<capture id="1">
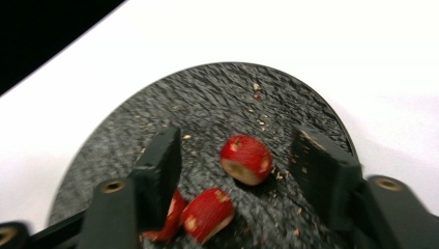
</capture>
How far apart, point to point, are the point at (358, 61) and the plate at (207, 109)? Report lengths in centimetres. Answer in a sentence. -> The point at (358, 61) and the plate at (207, 109) sit about 13.1 centimeters from each other.
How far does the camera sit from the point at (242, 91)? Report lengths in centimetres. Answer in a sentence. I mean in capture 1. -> The point at (242, 91) lies at roughly 18.3 centimeters from the camera.
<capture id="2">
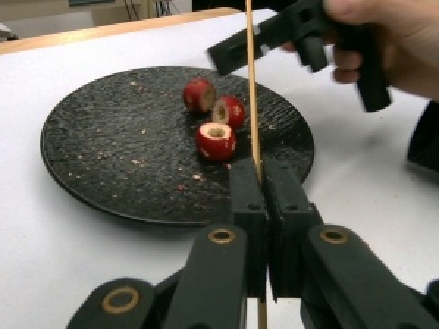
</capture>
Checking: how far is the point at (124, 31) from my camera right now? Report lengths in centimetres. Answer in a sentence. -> Along the camera's viewing axis, the point at (124, 31) is 49.7 centimeters out.
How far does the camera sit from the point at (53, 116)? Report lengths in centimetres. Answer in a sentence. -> The camera's distance to the point at (53, 116) comes out to 24.2 centimeters.
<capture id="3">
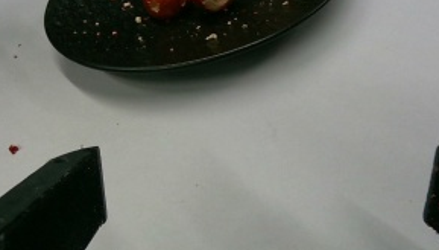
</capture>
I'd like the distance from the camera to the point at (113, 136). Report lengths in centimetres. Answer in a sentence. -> The z-distance from the camera to the point at (113, 136) is 17.2 centimeters.
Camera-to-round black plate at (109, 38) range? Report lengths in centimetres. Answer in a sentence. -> Judging by eye, the round black plate at (109, 38) is 20.5 centimeters from the camera.
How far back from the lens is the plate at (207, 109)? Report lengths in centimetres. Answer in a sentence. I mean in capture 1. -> The plate at (207, 109) appears at a camera distance of 18.9 centimeters.
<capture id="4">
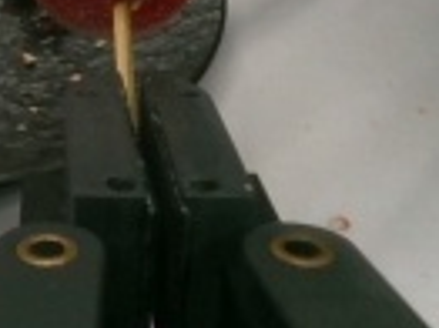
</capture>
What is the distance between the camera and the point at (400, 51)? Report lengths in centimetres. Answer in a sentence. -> The point at (400, 51) is at a depth of 28.9 centimeters.
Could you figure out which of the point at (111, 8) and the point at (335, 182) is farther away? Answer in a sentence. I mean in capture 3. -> Measured from the camera, the farther of the point at (111, 8) and the point at (335, 182) is the point at (111, 8).
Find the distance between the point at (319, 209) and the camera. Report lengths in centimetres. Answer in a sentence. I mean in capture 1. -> Judging by eye, the point at (319, 209) is 8.1 centimeters from the camera.
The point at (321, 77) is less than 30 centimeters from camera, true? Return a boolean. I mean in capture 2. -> false
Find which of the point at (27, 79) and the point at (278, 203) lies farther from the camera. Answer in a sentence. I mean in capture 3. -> Of the point at (27, 79) and the point at (278, 203), the one farther from the camera is the point at (27, 79).
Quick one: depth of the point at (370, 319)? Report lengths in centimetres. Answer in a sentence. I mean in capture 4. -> From where the picture was taken, the point at (370, 319) is about 6.5 centimeters away.
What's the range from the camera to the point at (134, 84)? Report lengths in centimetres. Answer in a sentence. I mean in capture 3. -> The camera's distance to the point at (134, 84) comes out to 19.4 centimeters.
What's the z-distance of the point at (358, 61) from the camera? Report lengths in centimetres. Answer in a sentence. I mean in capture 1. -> The z-distance from the camera to the point at (358, 61) is 18.6 centimeters.
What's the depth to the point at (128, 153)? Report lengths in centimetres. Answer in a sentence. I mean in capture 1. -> The point at (128, 153) has a depth from the camera of 19.0 centimeters.
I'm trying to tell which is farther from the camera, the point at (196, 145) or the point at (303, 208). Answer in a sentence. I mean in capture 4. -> Of the pair the point at (196, 145) and the point at (303, 208), the one farther out is the point at (303, 208).
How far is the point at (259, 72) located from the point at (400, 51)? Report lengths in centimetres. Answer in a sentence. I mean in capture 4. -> Between the point at (259, 72) and the point at (400, 51), the distance is 5.8 centimeters.
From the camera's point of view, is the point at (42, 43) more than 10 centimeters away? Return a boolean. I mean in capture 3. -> true
